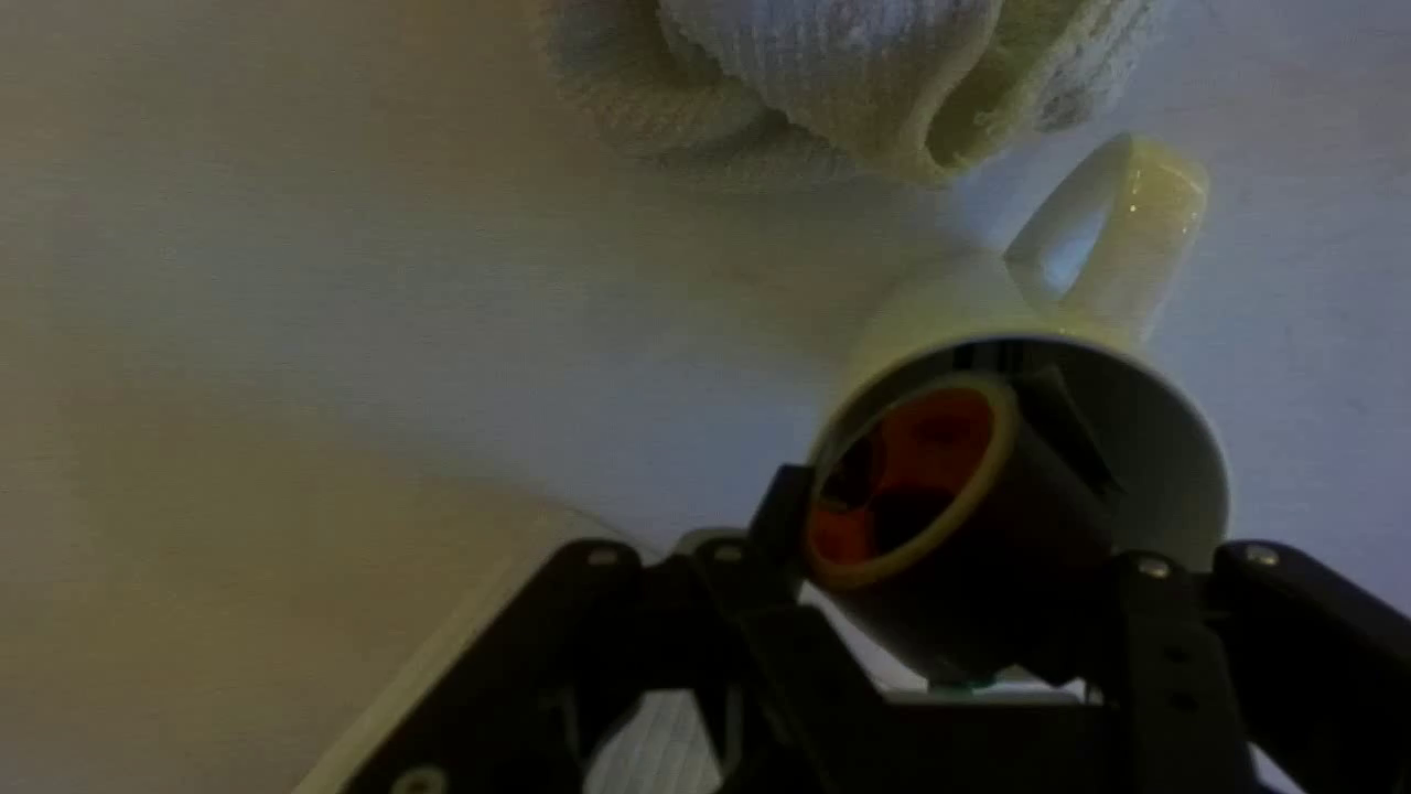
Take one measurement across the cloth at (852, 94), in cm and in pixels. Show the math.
Real size ≈ 13.9 cm
Edges: (562, 94), (1118, 94)
Apparent size = 1118 - 562 = 556 px
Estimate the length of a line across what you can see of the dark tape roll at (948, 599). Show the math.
Real size ≈ 4.3 cm
Edges: (871, 635), (1047, 444)
Apparent size = √((1047 - 871)² + (635 - 444)²) = 260 px
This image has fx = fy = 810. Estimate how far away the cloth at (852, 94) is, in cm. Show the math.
Depth = focal length · real size / apparent size = 810 · 13.9 / 556 = 20.2 cm
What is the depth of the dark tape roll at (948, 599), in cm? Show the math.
Depth = focal length · real size / apparent size = 810 · 4.3 / 260 = 13.4 cm
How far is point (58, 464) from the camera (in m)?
0.371
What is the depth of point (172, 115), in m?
0.285
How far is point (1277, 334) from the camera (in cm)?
23.4
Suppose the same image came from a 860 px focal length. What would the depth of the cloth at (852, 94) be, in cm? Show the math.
Depth = focal length · real size / apparent size = 860 · 13.9 / 556 = 21.5 cm
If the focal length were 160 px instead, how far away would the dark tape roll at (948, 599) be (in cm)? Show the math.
Depth = focal length · real size / apparent size = 160 · 4.3 / 260 = 2.6 cm
